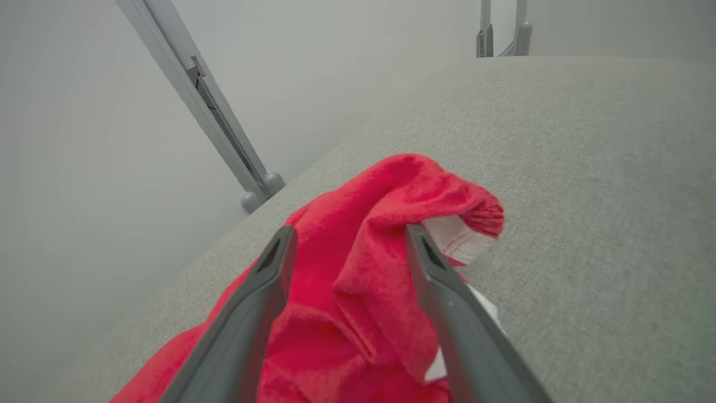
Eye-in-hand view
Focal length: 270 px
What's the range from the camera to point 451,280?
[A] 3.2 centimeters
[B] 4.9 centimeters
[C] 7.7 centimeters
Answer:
C
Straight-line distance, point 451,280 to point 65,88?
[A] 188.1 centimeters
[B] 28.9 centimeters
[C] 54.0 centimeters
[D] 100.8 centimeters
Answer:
C
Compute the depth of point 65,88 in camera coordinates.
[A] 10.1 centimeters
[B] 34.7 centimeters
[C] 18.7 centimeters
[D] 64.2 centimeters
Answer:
B
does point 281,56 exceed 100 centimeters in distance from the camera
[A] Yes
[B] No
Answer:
B
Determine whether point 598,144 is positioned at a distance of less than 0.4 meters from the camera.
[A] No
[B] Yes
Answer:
B
